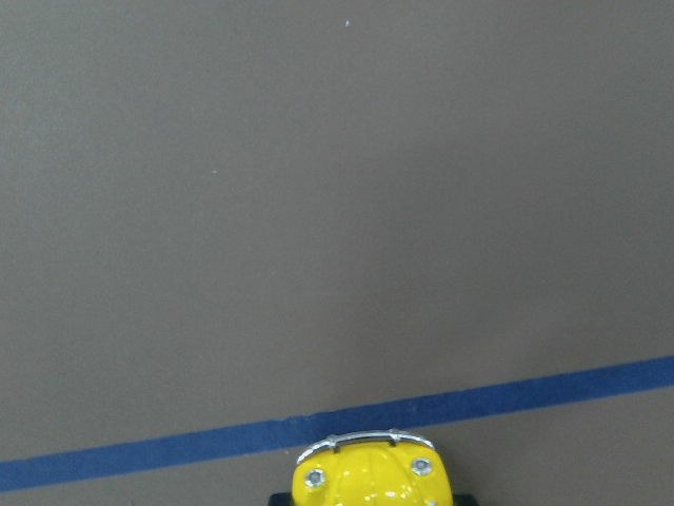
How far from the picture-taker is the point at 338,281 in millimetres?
175

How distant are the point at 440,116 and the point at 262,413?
0.125 meters

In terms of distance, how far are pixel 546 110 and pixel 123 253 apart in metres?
0.163

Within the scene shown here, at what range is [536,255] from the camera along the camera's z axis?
0.579 ft

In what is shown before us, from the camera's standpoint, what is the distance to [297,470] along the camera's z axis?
0.465 ft

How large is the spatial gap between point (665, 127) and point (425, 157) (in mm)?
90

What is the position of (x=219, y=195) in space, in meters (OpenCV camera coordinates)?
(-0.043, -0.022, 0.178)

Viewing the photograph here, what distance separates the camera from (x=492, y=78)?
7.18 inches

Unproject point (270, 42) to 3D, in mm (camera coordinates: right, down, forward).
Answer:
(-25, -80, 183)

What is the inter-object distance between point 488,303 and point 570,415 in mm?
49

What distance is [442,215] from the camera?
177 millimetres

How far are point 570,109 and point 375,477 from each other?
0.146 metres

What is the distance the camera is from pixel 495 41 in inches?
7.23

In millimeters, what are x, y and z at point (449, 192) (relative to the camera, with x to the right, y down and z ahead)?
(41, -23, 178)

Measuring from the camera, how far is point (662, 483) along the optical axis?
170mm

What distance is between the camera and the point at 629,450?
171 mm

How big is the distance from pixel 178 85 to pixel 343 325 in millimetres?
107

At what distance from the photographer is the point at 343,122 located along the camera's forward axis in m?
0.180
